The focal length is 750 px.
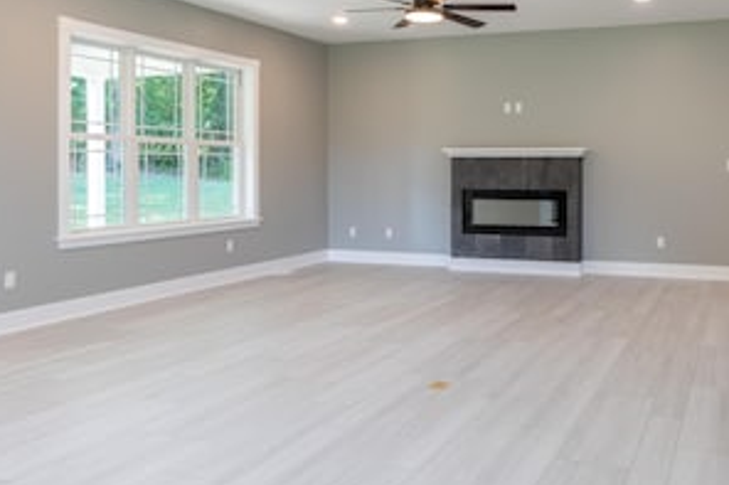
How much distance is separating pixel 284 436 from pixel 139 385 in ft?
4.15

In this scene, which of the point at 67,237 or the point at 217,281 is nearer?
the point at 67,237

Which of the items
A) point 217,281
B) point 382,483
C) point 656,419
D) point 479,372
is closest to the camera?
point 382,483

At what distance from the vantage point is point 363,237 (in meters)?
9.62

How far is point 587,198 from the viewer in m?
8.30

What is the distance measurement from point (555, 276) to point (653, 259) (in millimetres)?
1126

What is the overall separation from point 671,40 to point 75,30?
586 cm

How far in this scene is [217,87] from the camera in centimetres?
812

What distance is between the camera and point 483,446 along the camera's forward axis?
3.26m

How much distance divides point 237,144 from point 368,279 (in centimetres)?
206

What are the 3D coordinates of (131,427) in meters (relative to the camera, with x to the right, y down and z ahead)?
(-1.05, 0.84, 3.68)

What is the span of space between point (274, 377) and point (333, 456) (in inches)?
50.1

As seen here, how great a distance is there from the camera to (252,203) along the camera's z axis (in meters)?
8.47

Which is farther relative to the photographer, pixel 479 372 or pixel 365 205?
pixel 365 205

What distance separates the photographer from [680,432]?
333cm

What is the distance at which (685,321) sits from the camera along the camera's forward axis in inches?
225

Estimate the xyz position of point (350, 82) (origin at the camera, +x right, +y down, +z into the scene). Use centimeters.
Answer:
(-14, -205, 953)

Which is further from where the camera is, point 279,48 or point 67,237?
point 279,48

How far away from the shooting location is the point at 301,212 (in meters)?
9.28

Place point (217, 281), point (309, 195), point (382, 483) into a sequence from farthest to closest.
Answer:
point (309, 195), point (217, 281), point (382, 483)

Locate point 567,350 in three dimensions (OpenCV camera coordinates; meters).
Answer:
(1.35, 0.71, 4.87)

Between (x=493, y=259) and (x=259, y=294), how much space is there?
111 inches

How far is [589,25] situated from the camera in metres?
8.00
